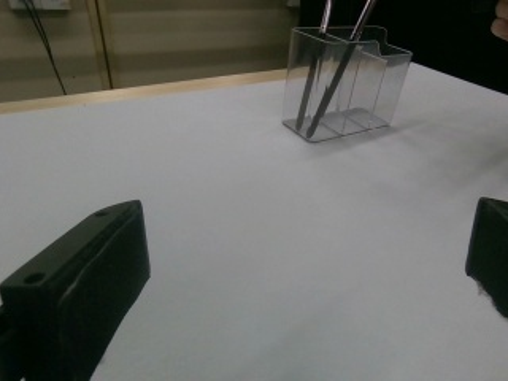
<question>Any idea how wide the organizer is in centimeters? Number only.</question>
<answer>13.1</answer>
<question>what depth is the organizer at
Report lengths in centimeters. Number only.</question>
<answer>33.6</answer>
